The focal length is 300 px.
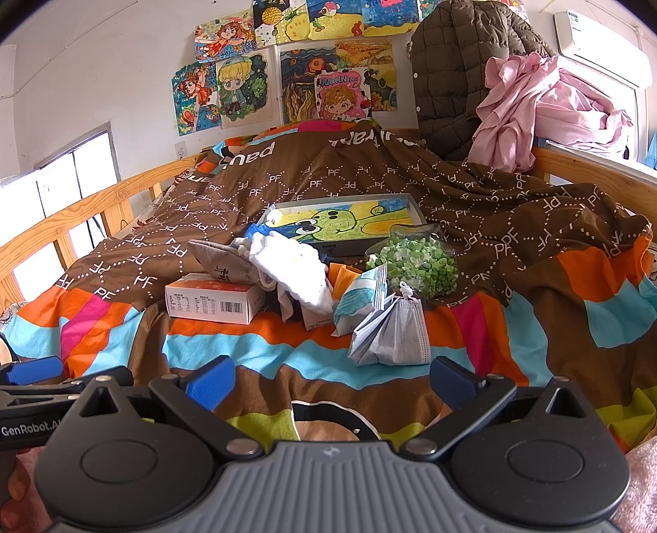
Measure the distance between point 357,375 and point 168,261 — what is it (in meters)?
0.40

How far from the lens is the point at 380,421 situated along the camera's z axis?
0.24m

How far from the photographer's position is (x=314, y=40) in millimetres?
1078

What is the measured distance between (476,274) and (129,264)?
584 millimetres

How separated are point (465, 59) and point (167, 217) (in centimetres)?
102.7

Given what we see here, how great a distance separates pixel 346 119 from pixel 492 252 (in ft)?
3.67

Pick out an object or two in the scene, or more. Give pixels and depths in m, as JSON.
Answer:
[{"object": "frog drawing", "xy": [349, 222], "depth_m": 0.699}, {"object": "brown quilted jacket", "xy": [456, 70], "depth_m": 0.772}]

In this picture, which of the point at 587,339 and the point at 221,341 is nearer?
the point at 587,339

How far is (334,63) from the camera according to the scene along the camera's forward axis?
1137 mm

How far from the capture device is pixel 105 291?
0.40m

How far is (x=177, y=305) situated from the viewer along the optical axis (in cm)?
39.1

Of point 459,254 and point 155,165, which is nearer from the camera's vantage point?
point 459,254

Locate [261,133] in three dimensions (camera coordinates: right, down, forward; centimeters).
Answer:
(-32.0, -67.7, 122.0)

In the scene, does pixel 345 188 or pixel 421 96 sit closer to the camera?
pixel 345 188

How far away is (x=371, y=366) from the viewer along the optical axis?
1.057 ft

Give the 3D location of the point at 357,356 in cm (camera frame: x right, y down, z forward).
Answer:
(2.7, 7.7, 32.4)

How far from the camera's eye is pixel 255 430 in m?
0.23

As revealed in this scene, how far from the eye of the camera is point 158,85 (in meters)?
1.16
